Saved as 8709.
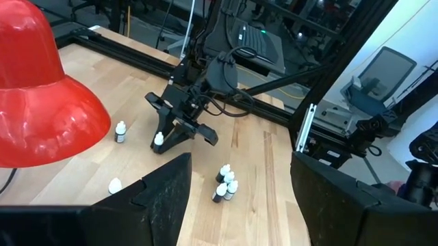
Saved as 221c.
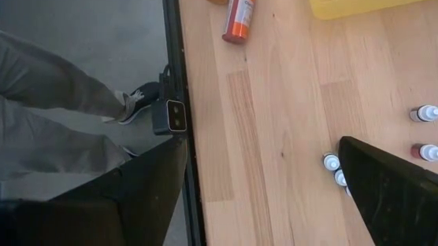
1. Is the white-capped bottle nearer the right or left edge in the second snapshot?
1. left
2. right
2
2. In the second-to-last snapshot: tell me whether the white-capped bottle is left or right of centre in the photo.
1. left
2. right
1
